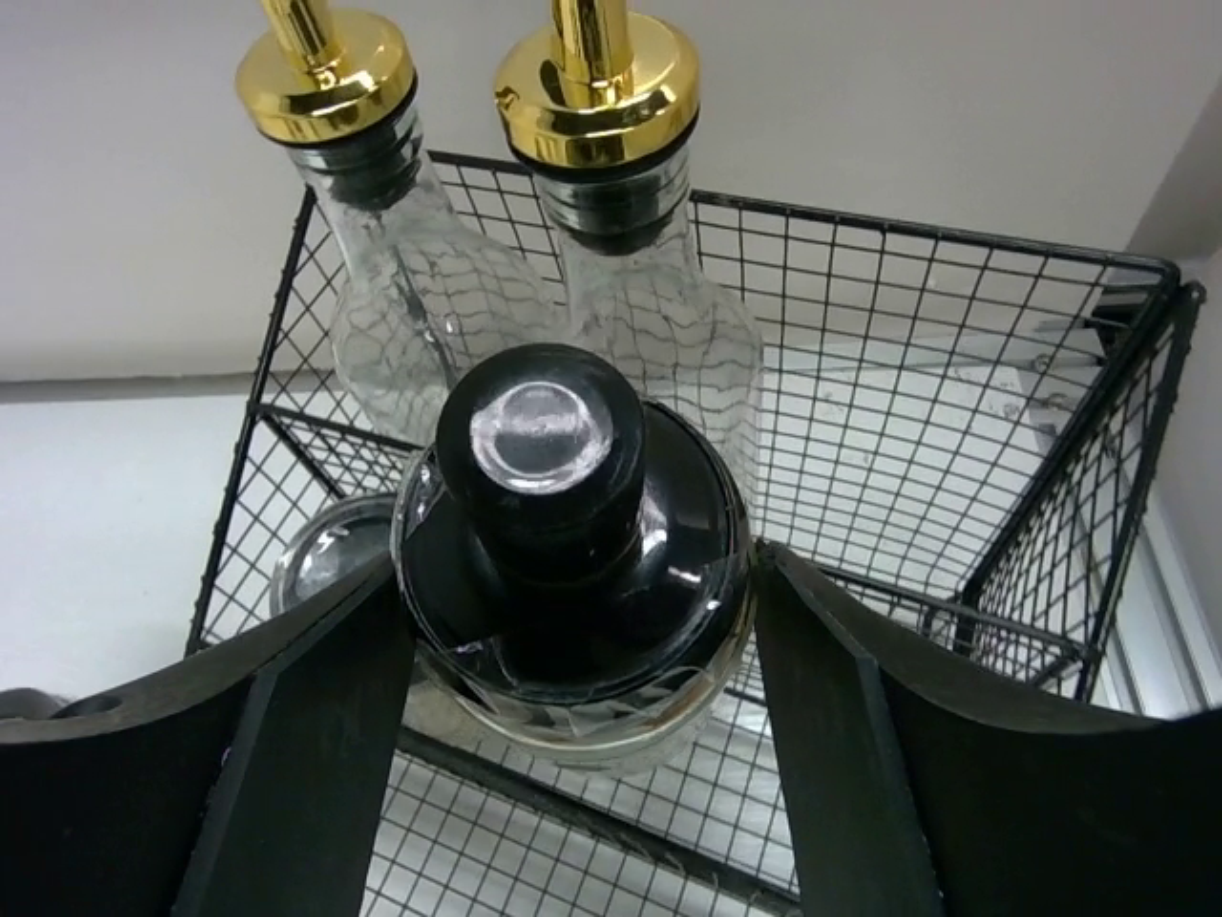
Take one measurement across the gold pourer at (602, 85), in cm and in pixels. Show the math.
Actual size ≈ 3.3 cm
Opposite edges: (497, 85), (697, 85)
Size in the image = 697 - 497 = 200 px
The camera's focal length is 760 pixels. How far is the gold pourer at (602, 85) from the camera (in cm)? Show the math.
Distance = focal length × actual size / size in the image = 760 × 3.3 / 200 = 12.5 cm
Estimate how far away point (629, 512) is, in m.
0.097
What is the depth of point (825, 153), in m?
0.381
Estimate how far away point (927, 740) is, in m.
0.041
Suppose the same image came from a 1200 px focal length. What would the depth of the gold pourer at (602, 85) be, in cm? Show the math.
Distance = focal length × actual size / size in the image = 1200 × 3.3 / 200 = 19.8 cm
